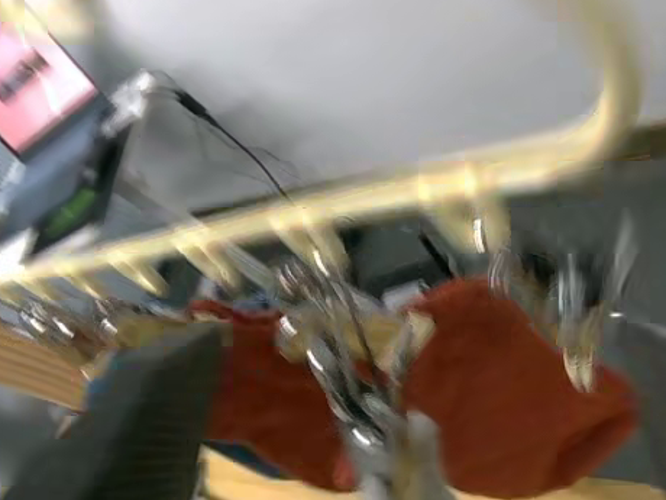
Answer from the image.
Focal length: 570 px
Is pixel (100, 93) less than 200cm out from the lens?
yes
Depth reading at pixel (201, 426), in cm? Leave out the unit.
9.4
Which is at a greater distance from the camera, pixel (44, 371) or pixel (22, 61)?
pixel (22, 61)
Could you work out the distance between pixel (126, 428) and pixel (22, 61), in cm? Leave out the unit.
139.0
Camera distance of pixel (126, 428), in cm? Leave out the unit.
7.0
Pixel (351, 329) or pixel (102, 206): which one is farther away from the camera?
pixel (102, 206)
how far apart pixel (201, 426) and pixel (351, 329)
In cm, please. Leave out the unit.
6.9
